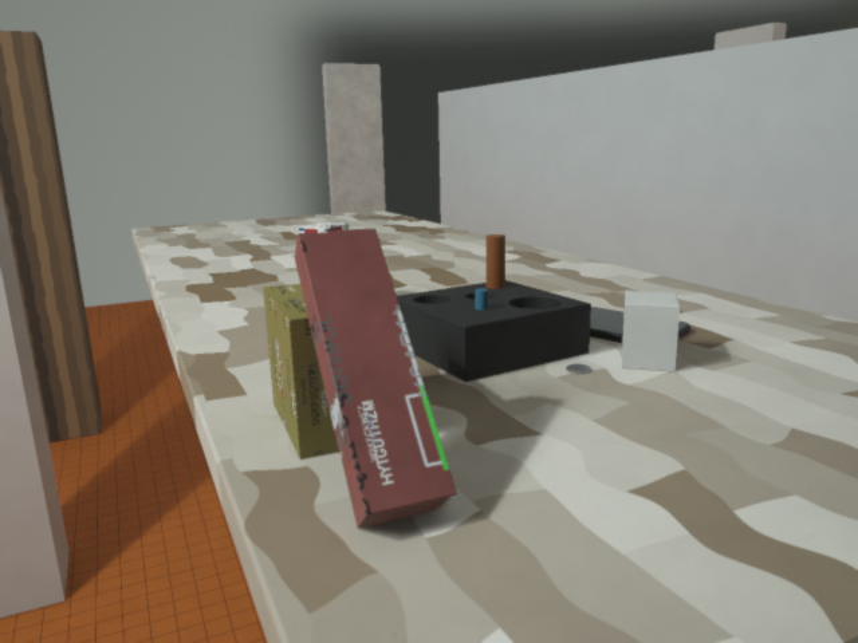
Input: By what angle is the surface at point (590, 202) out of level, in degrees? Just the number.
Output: 90
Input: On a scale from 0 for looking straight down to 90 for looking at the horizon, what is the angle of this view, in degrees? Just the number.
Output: 75
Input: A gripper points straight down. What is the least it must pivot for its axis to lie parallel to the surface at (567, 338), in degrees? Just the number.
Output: 0
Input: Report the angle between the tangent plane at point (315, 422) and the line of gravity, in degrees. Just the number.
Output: 0
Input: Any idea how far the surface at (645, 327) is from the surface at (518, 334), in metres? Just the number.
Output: 0.09
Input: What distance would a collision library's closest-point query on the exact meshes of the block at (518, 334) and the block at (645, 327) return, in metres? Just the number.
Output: 0.03
